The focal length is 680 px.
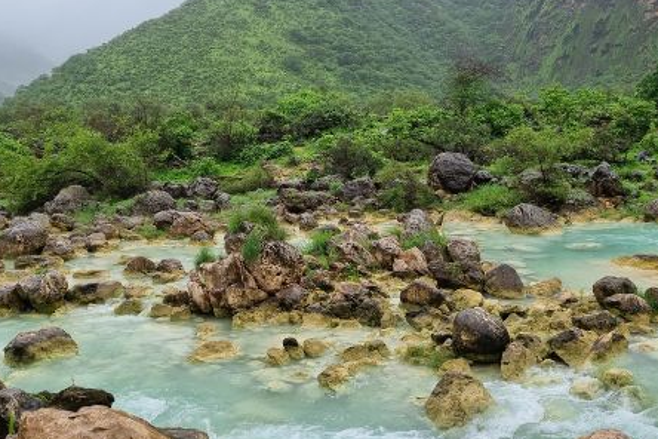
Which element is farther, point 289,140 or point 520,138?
point 289,140

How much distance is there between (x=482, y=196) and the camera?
32.6m

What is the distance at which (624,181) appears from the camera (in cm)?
3367

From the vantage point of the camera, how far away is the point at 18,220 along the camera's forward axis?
3121 cm

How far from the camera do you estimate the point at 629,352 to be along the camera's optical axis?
12.9 m

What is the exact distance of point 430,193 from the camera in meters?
34.1

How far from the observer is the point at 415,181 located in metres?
34.6

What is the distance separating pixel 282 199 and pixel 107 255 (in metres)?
11.2

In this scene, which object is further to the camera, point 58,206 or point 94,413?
point 58,206

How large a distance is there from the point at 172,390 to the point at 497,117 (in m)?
38.2

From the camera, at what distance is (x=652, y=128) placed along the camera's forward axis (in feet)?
135

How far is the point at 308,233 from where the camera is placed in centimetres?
2950

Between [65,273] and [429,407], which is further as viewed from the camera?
[65,273]

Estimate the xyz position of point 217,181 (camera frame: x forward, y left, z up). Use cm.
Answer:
(4189, 683, 231)

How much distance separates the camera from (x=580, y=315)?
49.0 feet

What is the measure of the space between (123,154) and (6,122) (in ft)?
110

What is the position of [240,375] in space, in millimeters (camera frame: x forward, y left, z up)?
(13238, 1706, -3037)

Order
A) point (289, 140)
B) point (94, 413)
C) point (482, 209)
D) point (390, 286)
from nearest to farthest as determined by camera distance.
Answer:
point (94, 413) → point (390, 286) → point (482, 209) → point (289, 140)

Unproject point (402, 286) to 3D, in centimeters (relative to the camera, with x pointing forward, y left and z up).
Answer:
(1899, -207, -190)

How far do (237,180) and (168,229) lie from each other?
1140 centimetres

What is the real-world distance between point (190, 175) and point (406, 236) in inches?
995

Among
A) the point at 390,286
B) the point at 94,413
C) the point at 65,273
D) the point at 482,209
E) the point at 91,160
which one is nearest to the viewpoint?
the point at 94,413

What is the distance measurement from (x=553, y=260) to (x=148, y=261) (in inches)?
528
